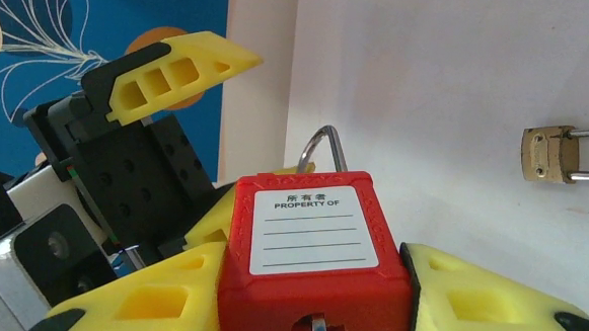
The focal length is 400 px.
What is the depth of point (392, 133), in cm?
39.2
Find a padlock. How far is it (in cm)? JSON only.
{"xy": [313, 268], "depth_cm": 7.9}
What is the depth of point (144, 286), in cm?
7.1
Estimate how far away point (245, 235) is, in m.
0.09
